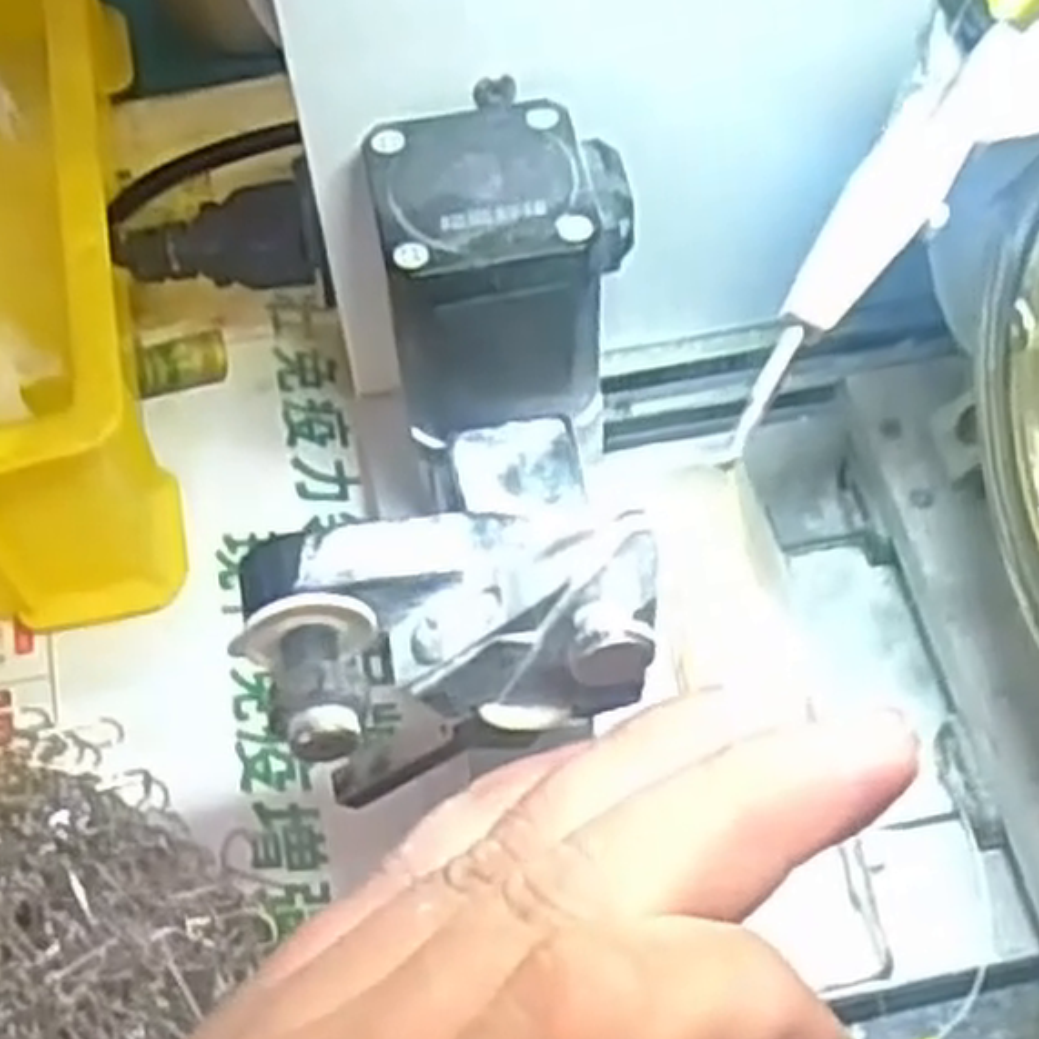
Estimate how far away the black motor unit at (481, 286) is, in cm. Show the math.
Edge pixels: (497, 78), (497, 427)
Physical span ≈ 7.2 cm
Span in the image = 427 - 78 = 349 px
Focal length ≈ 1410 px
Depth = focal length * physical span / span in the image = 1410 * 7.2 / 349 = 29.1 cm
